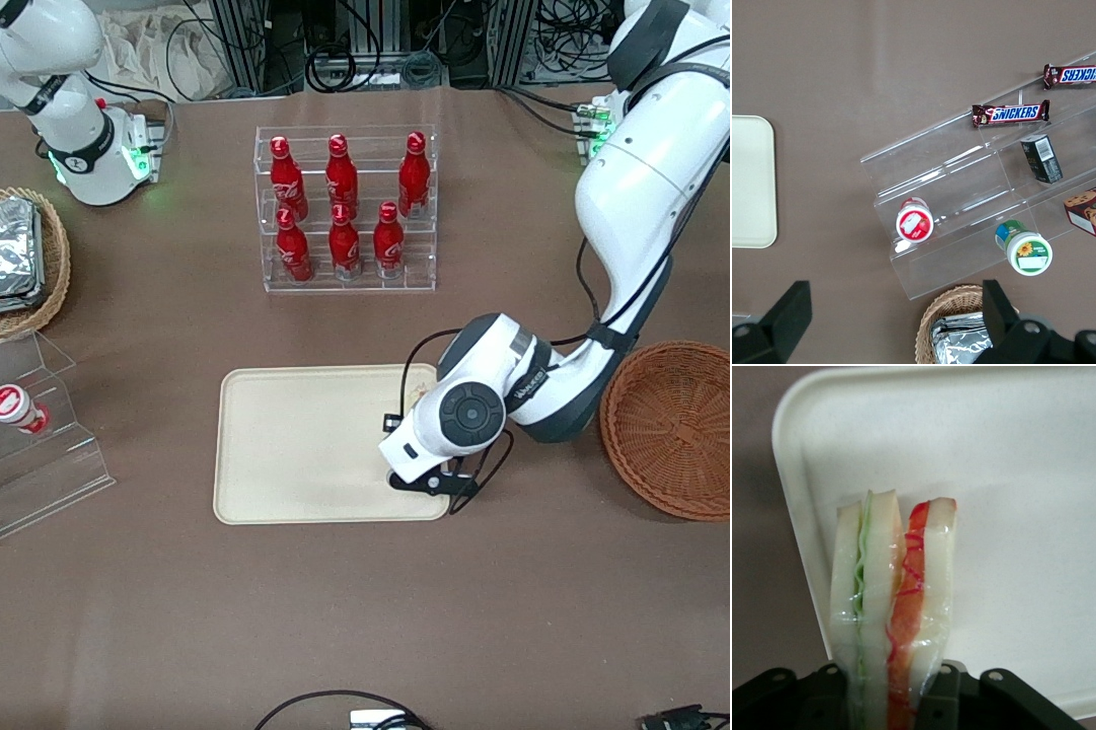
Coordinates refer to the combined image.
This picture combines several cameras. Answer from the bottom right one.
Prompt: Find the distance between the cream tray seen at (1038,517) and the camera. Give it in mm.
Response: 184 millimetres

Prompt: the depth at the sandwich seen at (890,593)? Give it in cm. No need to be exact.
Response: 11 centimetres

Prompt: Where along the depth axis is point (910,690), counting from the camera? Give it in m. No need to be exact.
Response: 0.10 metres

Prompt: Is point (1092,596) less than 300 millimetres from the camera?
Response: yes

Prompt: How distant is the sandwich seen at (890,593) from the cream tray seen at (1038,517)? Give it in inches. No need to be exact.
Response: 5 inches

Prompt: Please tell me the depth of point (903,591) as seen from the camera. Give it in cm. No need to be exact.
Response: 11 centimetres

